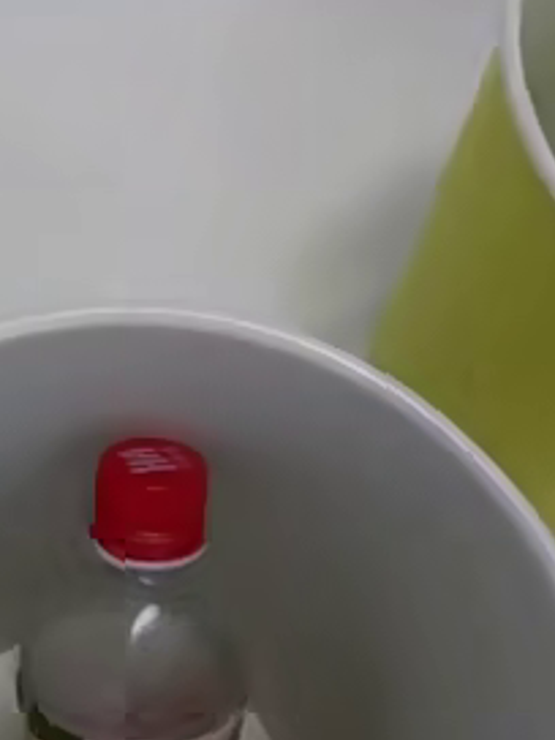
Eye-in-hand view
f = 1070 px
Order the point at (197, 333) and the point at (121, 31) by distance to the camera: which is closest?
Answer:
the point at (197, 333)
Camera distance of the point at (93, 216)?
Answer:
approximately 51.9 centimeters
Let me know the depth of the point at (77, 727).
Answer:
approximately 28.8 centimeters
what depth is the point at (493, 537) at
Answer:
approximately 25.7 centimeters
Estimate how far from the lens the point at (458, 548) is.
Answer:
approximately 26.9 centimeters
Depth reading at the point at (338, 387)?
Answer:
approximately 26.7 centimeters
